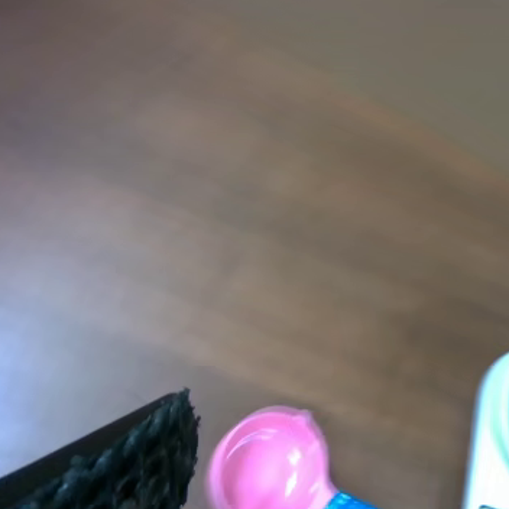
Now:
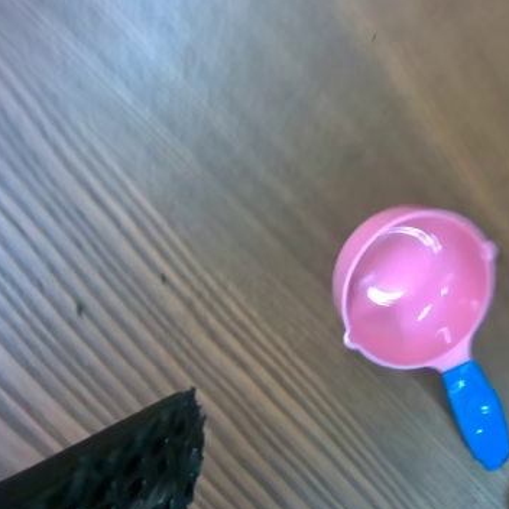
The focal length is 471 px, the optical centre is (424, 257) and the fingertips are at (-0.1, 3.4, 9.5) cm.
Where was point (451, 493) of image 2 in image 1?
out of view
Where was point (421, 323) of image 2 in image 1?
[295, 491]
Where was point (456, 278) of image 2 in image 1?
[298, 444]
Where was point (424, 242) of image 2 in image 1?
[263, 436]
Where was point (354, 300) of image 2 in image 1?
[238, 504]
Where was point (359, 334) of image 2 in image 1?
out of view
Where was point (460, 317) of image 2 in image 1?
[313, 466]
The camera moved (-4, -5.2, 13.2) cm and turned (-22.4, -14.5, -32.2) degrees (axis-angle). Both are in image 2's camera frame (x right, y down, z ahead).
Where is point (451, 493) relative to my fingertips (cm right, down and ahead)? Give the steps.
Match in image 1: out of view, so can't triangulate
Depth by eye ≈ 26.1 cm
Right of the camera = (x - centre x) × depth / focal length = (451 - 424) × 26.1 / 471 = 1.5 cm
Down from the camera = (y - centre y) × depth / focal length = (493 - 257) × 26.1 / 471 = 13.1 cm
Offset = (right, down, depth) - fingertips = (1.5, 13.1, 26.1) - (-0.1, 3.4, 9.5) = (1.6, 9.7, 16.6) cm
Is that point where the fingertips would close? no
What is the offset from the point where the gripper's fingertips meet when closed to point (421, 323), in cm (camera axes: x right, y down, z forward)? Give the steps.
Match in image 1: (295, 491)
Lens distortion: small
Without the rotation = (295, 491) rotated by (22.4, 14.5, 32.2) degrees = (375, 233)
Parallax in y = 233 - 323 = -90 px
Pixels from centre = 233 - 257 = -24 px
Depth = (focal length × move down - pixels from centre × move ahead) / parallax = (471 × (-5.2) - (-24) × 13.2) / (-90) = (-2449.2 - (-316.8)) / (-90) = -2132.4 / (-90) = 23.7 cm
Right of the camera = (x - centre x) × depth / focal length = (421 - 424) × 23.7 / 471 = -0.2 cm
Down from the camera = (y - centre y) × depth / focal length = (323 - 257) × 23.7 / 471 = 3.3 cm
Offset = (right, down, depth) - fingertips = (-0.2, 3.3, 23.7) - (-0.1, 3.4, 9.5) = (-0.1, -0.1, 14.2) cm
Is that point where the fingertips would close? no
